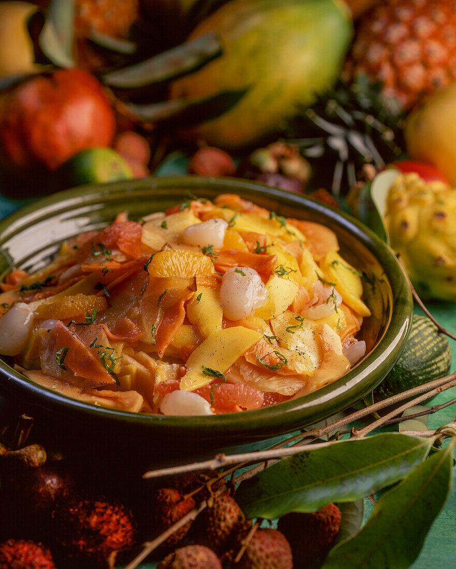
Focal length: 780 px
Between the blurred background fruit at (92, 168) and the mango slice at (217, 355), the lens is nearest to the mango slice.
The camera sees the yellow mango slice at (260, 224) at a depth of 0.524 metres.
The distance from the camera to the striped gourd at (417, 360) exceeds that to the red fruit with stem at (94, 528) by 0.104 metres.
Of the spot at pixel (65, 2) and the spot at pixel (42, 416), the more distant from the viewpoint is the spot at pixel (65, 2).
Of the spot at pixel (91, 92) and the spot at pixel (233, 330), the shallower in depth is the spot at pixel (233, 330).
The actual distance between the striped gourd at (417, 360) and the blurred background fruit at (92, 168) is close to 0.301 metres.
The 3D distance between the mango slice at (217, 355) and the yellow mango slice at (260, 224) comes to 0.127 metres.
